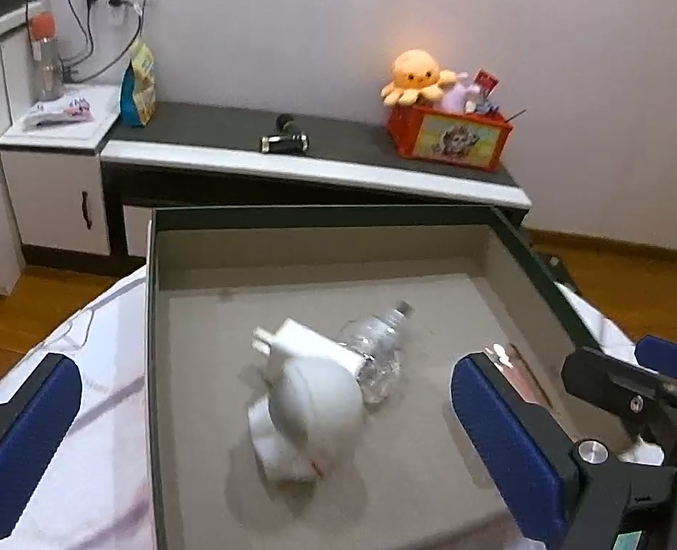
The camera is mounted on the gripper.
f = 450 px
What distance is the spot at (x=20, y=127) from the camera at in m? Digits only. 0.91
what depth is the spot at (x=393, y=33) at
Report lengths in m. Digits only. 1.19
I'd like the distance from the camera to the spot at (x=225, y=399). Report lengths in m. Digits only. 0.25
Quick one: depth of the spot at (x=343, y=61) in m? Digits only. 1.23
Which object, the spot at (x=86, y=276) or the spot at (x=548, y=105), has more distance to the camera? spot at (x=548, y=105)
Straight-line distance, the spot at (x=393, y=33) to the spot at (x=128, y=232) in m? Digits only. 0.96
